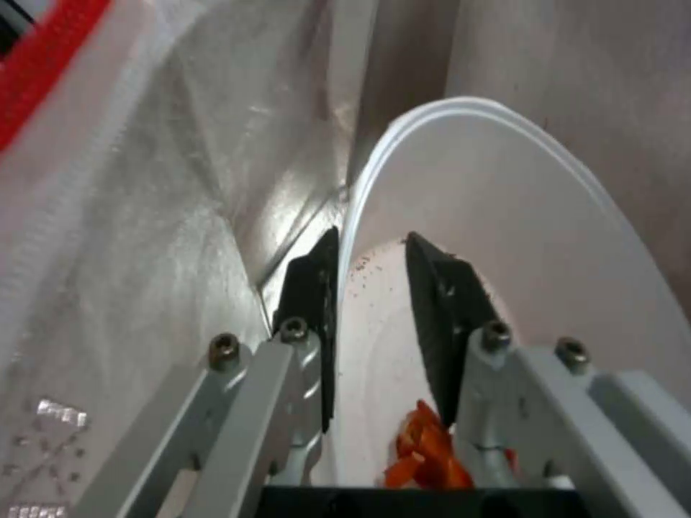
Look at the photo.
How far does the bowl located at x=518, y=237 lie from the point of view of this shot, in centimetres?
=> 19.2 cm
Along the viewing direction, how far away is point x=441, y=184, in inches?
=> 7.2 in
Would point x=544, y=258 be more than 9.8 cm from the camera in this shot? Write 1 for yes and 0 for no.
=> 1
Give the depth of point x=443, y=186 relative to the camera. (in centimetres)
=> 18.3 cm
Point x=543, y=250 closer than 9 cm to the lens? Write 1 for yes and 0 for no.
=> 0
